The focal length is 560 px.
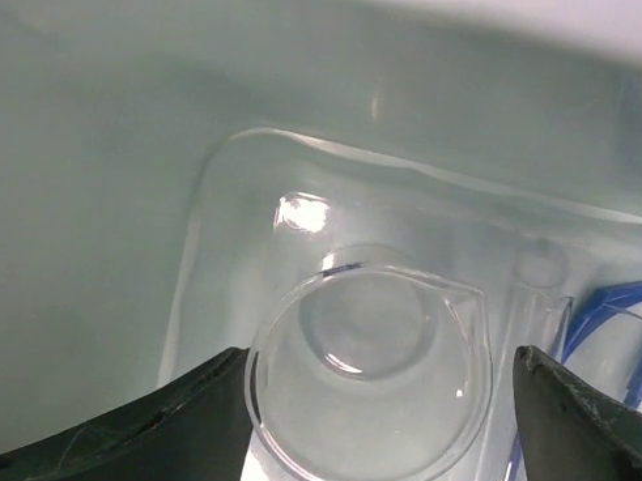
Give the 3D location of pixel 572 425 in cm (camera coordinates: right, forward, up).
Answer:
(4.3, 9.0, -3.2)

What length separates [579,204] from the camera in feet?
0.571

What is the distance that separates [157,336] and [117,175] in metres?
0.056

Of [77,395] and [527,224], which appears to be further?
[77,395]

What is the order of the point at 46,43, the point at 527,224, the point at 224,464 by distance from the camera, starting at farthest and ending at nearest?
the point at 46,43, the point at 527,224, the point at 224,464

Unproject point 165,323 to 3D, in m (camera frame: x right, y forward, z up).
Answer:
(-0.053, 0.205, -0.029)

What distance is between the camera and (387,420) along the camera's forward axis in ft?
0.643

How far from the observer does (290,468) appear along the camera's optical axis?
0.655 ft

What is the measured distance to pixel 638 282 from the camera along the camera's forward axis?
18.0 cm

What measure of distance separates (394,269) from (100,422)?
0.114 meters

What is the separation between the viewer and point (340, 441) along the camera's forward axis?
0.650ft

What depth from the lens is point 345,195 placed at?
188mm

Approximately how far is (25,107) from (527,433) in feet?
0.617

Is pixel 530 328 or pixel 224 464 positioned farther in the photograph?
pixel 530 328

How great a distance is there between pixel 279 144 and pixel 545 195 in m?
0.090

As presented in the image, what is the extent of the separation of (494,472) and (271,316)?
99 millimetres

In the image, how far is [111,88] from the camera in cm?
19.9

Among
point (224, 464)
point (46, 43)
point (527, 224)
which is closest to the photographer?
point (224, 464)

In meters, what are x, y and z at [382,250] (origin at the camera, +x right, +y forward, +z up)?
(0.021, 0.191, -0.003)

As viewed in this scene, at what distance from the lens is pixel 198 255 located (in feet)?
0.661

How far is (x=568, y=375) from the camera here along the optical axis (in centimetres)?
11.0

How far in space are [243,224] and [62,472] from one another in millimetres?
127

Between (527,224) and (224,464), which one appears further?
(527,224)
